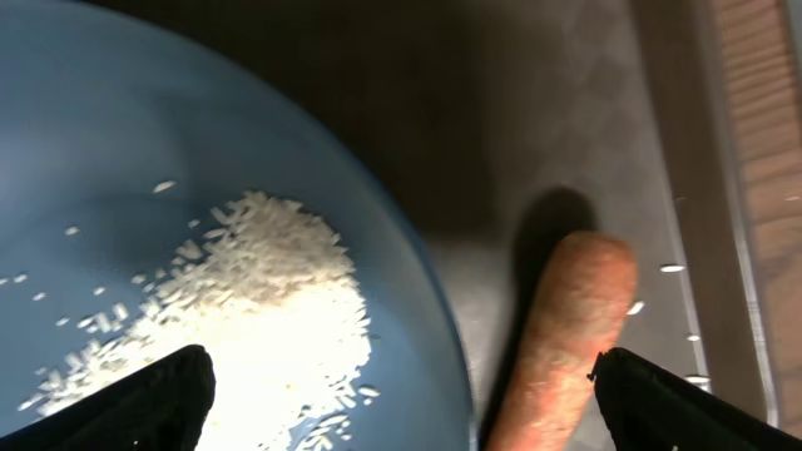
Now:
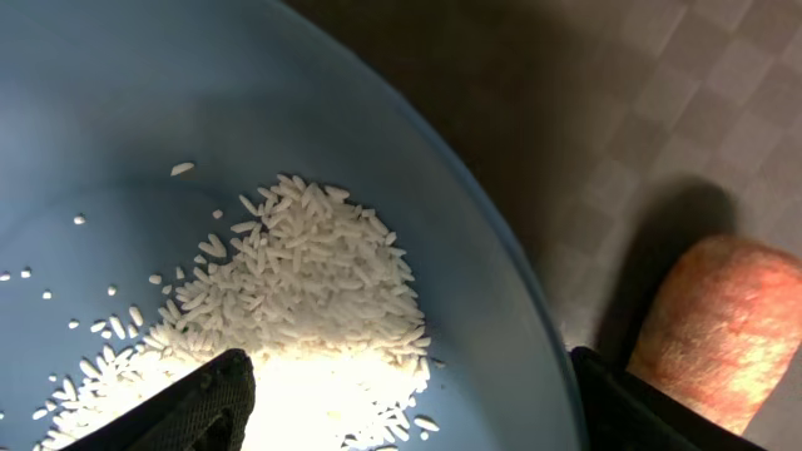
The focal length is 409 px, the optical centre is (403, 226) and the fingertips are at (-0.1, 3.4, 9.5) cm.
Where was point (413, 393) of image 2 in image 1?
[358, 366]
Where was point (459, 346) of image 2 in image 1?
[391, 323]
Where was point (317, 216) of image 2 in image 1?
[277, 222]
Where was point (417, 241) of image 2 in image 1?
[358, 243]
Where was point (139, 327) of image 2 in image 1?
[123, 321]
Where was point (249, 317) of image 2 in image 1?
[220, 308]
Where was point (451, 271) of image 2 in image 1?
[384, 265]
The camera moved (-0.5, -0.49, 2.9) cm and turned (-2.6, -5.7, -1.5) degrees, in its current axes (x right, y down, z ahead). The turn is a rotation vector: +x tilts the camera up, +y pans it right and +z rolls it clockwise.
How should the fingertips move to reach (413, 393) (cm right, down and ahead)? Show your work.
Match in image 1: (358, 366)
Lens distortion: small
Corrected for the turn = (358, 366) rotated by (2.6, 5.7, 1.5) degrees = (396, 344)
Parallax in y = 344 − 393 = -49 px
Pixels from centre = 344 − 226 = 118 px
Depth = (focal length × move down − pixels from centre × move ahead) / parallax = (409 × (-0.49) − 118 × 2.9) / (-49) = (-200.41 − 342.2) / (-49) = -542.61 / (-49) = 11.1 cm
Right of the camera = (x − centre x) × depth / focal length = (413 − 403) × 11.1 / 409 = 0.3 cm
Down from the camera = (y − centre y) × depth / focal length = (393 − 226) × 11.1 / 409 = 4.5 cm
From the fingertips = (right, down, depth) − fingertips = (0.3, 4.5, 11.1) − (-0.1, 3.4, 9.5) = (0.4, 1.1, 1.6) cm
Between the fingers? maybe
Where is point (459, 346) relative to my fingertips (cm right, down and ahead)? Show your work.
Match in image 1: (391, 323)
Lens distortion: small
Corrected for the turn = (391, 323) rotated by (2.6, 5.7, 1.5) degrees = (429, 304)
Parallax in y = 304 − 346 = -42 px
Pixels from centre = 304 − 226 = 78 px
Depth = (focal length × move down − pixels from centre × move ahead) / parallax = (409 × (-0.49) − 78 × 2.9) / (-42) = (-200.41 − 226.2) / (-42) = -426.61 / (-42) = 10.2 cm
Right of the camera = (x − centre x) × depth / focal length = (459 − 403) × 10.2 / 409 = 1.4 cm
Down from the camera = (y − centre y) × depth / focal length = (346 − 226) × 10.2 / 409 = 3.0 cm
From the fingertips = (right, down, depth) − fingertips = (1.4, 3.0, 10.2) − (-0.1, 3.4, 9.5) = (1.5, -0.4, 0.7) cm
Between the fingers? maybe
